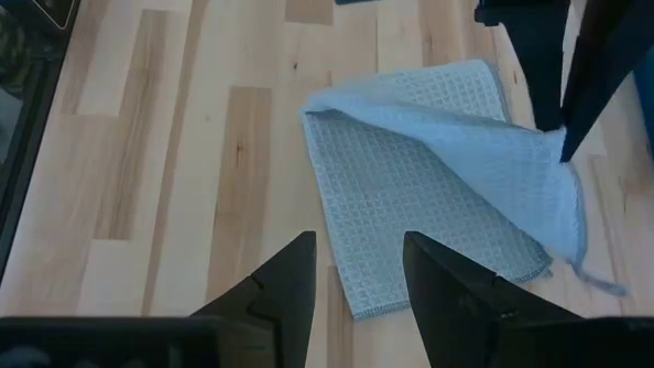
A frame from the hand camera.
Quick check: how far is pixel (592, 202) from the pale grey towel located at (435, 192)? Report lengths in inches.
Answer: About 5.8 in.
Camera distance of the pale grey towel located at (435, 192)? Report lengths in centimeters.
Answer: That's 30.2 cm.
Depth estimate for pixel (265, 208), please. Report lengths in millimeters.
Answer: Roughly 283 mm from the viewpoint.
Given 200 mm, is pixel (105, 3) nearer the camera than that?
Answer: no
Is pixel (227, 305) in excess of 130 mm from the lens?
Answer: no
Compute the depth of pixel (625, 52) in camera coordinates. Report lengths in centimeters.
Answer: The depth is 12.6 cm.
